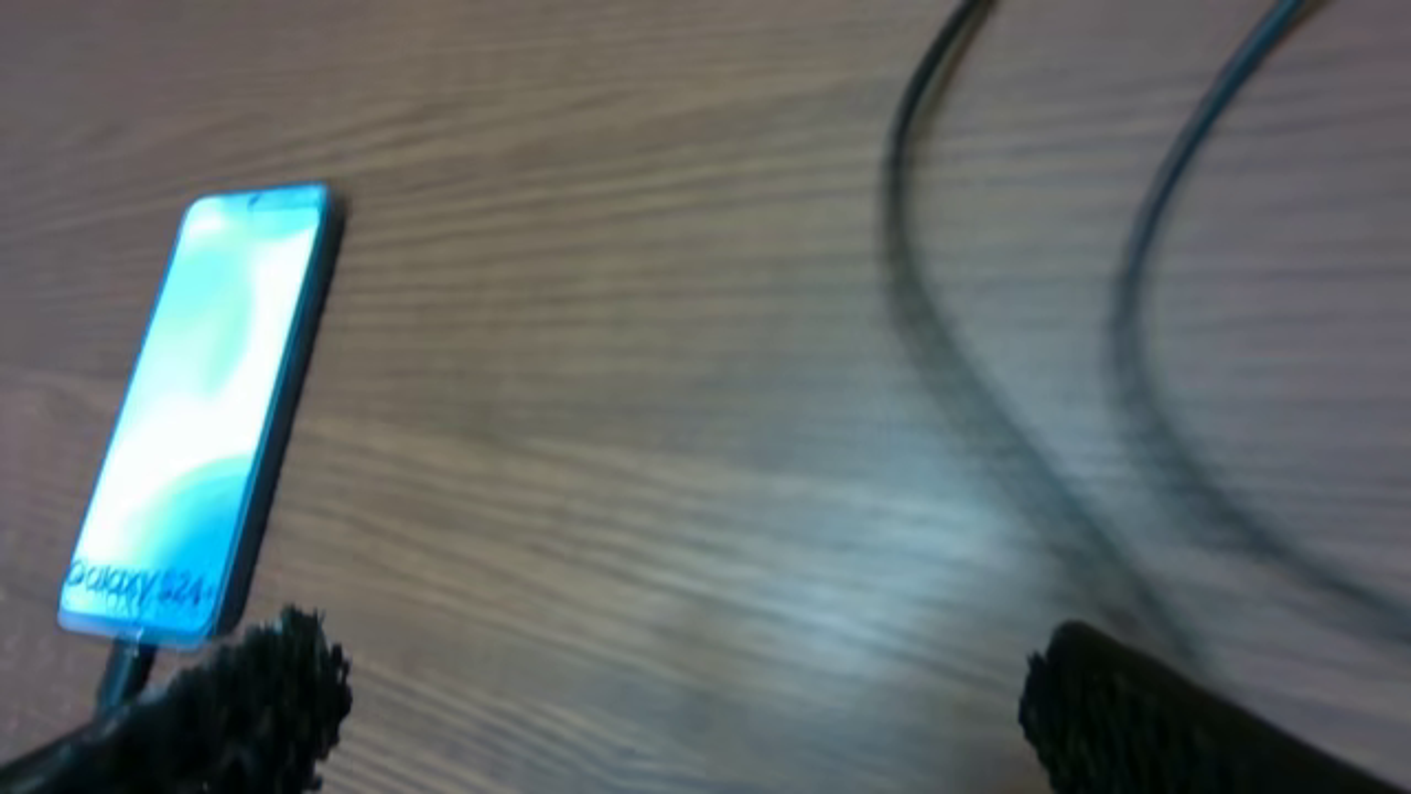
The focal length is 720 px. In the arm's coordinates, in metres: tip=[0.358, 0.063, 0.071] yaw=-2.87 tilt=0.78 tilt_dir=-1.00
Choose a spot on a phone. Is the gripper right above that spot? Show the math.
Phone: pixel (155, 592)
Going straight down, the gripper lands at: (798, 642)
Offset right in the picture ≈ -0.204 m
Offset up in the picture ≈ 0.013 m
Picture right, in the arm's axes = (cos(yaw), sin(yaw)) = (cos(-2.87), sin(-2.87)) = (-0.963, -0.268)
Picture up, in the arm's axes = (-sin(yaw), cos(yaw)) = (0.268, -0.963)
Move = offset right × picture right + offset up × picture up = -0.204 × (-0.963, -0.268) + 0.013 × (0.268, -0.963) = (0.200, 0.042) m
Goal = tip + move = (0.358, 0.063) + (0.200, 0.042) = (0.558, 0.105) m
Length of the move = √(0.200² + 0.042²) = 0.204 m
Lined up (within 0.02 m)? 0.204 ≥ 0.02, so no
